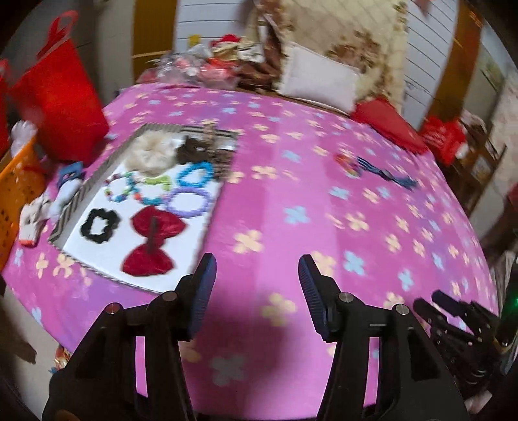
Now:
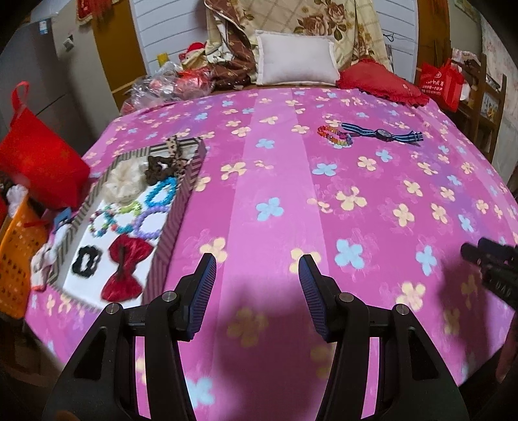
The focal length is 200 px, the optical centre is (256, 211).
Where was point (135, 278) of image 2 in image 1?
[165, 253]
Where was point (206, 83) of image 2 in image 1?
[232, 77]
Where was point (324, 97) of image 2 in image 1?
[340, 126]
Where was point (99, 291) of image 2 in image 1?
[118, 261]
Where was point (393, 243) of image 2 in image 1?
[384, 262]
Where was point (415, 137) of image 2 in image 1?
[410, 182]
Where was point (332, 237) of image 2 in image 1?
[343, 249]
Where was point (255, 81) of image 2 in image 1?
[276, 89]
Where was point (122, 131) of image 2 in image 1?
[143, 100]
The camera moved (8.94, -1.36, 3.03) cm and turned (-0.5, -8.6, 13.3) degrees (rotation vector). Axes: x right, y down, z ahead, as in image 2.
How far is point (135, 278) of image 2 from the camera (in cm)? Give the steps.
Match in image 1: (165, 253)
Lens distortion: too large to triangulate
Depth ≈ 20.8 cm
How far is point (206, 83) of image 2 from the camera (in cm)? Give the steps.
Match in image 1: (232, 77)
Lens distortion: too large to triangulate
Depth ≈ 77.1 cm
